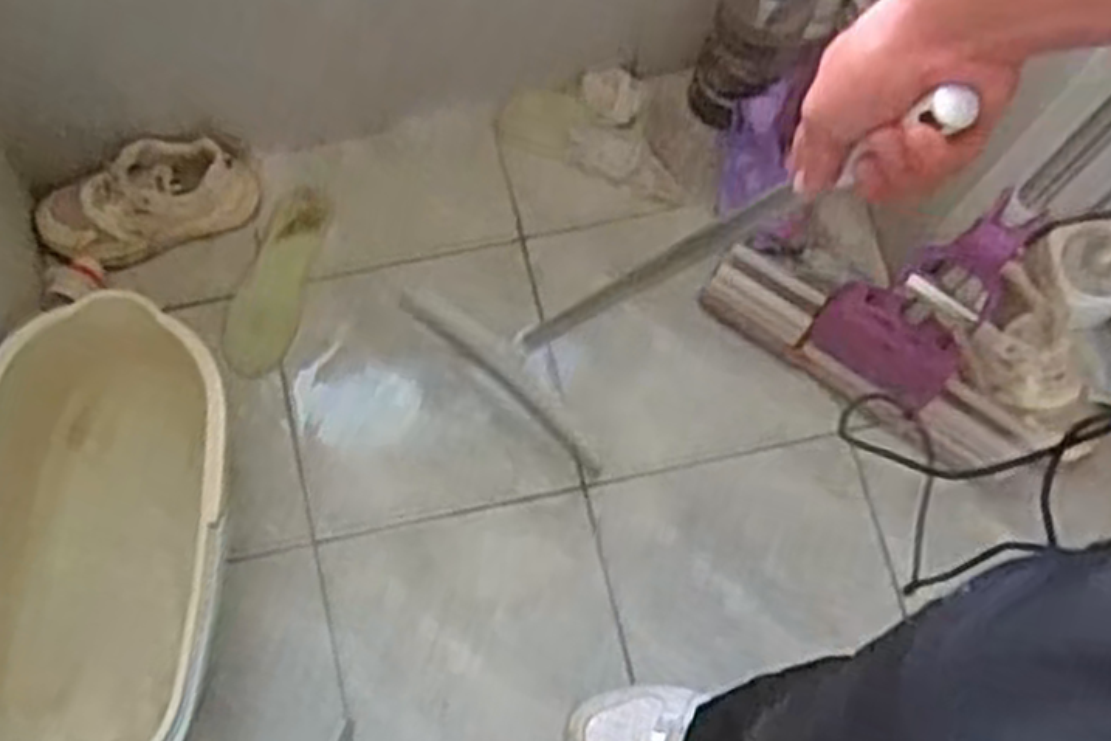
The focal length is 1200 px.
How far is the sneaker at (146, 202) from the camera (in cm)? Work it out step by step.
Edges: (36, 236), (251, 162)
True span across the line of sight ≈ 25.4 cm
Span in the image = sqrt((251 - 36)^2 + (236 - 162)^2) = 227 px
Depth = focal length * true span / span in the image = 1200 * 25.4 / 227 = 134.3 cm
